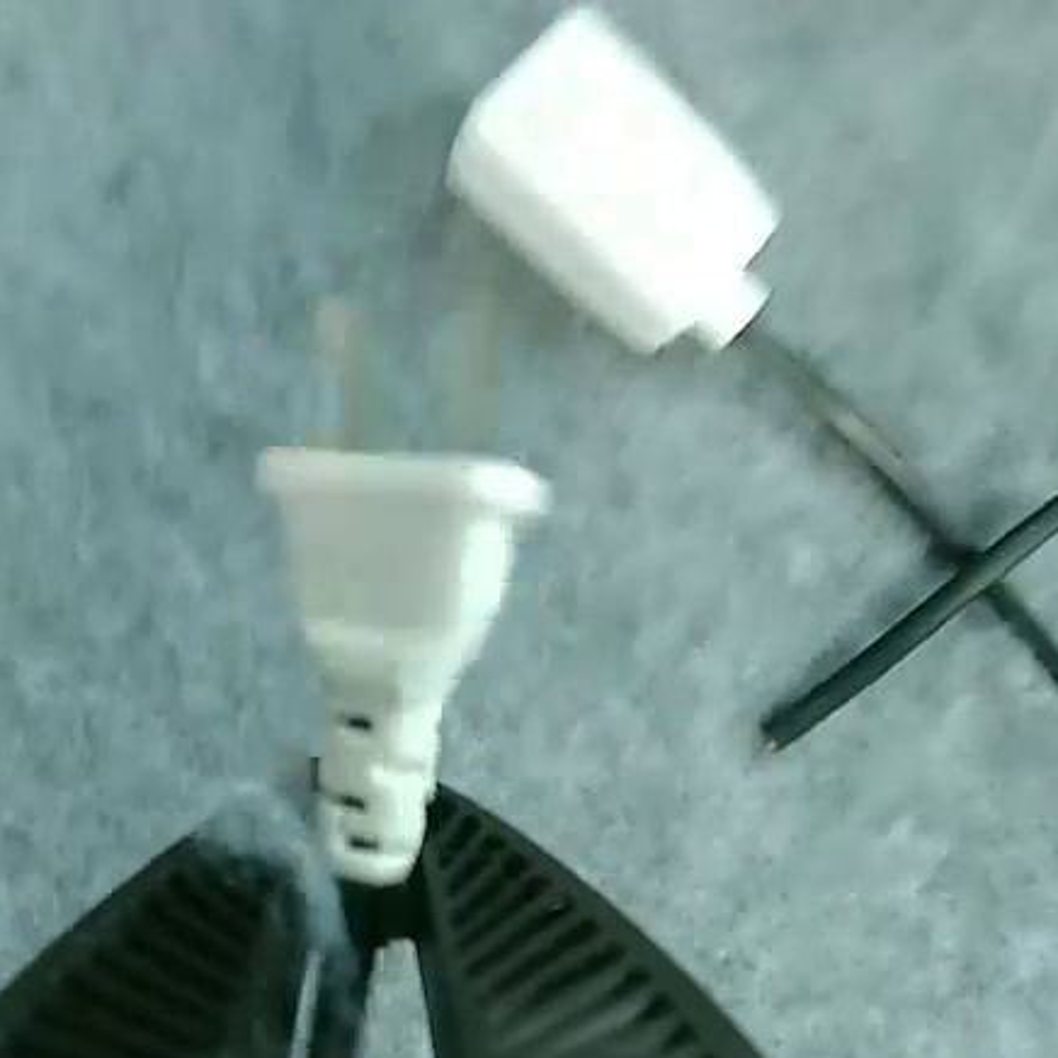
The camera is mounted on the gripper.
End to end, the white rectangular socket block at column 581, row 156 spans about 5.5 cm.
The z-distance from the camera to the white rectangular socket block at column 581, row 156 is 17.0 cm.
